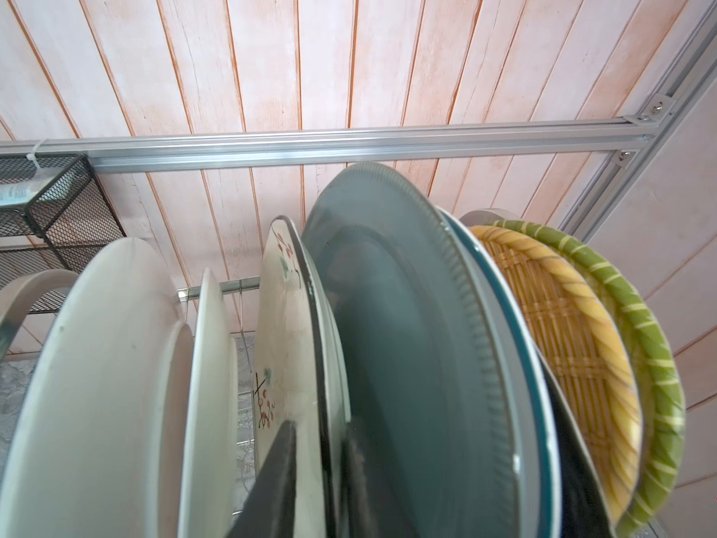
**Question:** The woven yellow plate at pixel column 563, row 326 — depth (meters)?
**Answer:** I'd say 0.159 meters.

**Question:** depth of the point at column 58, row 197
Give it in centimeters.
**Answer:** Roughly 30.2 centimeters from the viewpoint.

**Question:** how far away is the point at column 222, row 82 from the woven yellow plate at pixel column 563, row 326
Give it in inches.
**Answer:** Around 16.2 inches.

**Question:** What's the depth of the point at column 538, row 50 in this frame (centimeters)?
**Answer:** Its depth is about 39.7 centimeters.

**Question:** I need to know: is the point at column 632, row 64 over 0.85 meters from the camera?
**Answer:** No

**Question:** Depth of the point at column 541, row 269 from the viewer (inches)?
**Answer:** Its depth is about 6.7 inches.

